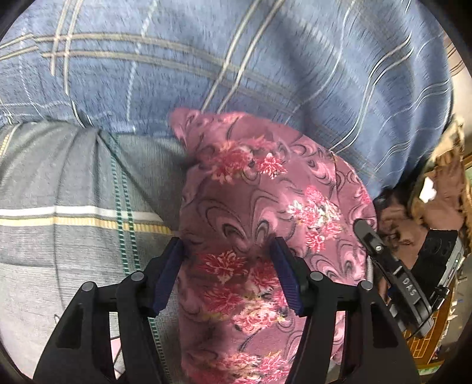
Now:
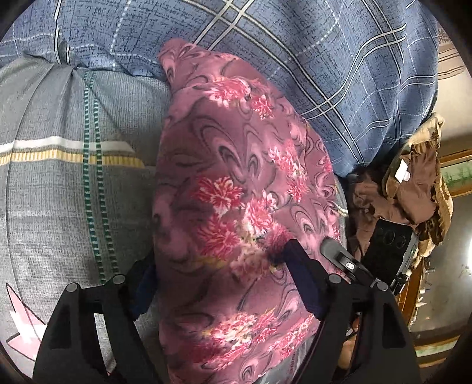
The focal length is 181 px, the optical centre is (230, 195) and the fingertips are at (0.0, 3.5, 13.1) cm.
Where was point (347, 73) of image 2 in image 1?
[359, 109]
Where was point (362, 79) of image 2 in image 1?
[376, 107]
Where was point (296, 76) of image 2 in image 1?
[306, 124]
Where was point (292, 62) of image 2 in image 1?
[300, 110]
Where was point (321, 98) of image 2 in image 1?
[333, 140]
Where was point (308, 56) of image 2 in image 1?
[314, 103]
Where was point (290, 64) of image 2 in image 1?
[299, 113]
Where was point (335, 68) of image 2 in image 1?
[345, 108]
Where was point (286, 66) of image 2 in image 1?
[295, 115]
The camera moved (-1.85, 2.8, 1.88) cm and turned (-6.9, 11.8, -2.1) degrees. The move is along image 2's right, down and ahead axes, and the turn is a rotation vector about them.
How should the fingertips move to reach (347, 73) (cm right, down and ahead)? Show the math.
Same point in image 1: (359, 109)
Lens distortion: too large to triangulate
Depth ≈ 13.0 cm
Right of the camera ≈ 12.5 cm
Down from the camera ≈ -13.0 cm
From the fingertips = (right, down, depth) - fingertips = (12.5, -13.0, 13.0) - (0.0, 3.5, 13.1) = (12.5, -16.5, -0.1) cm
Would the fingertips close on that exact spot? no
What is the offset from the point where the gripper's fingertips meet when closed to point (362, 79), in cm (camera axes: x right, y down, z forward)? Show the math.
Same point in image 1: (376, 107)
Lens distortion: too large to triangulate
Depth ≈ 14.1 cm
Right of the camera ≈ 16.2 cm
Down from the camera ≈ -14.2 cm
From the fingertips = (right, down, depth) - fingertips = (16.2, -14.2, 14.1) - (0.0, 3.5, 13.1) = (16.2, -17.7, 1.0) cm
Would the fingertips close on that exact spot? no
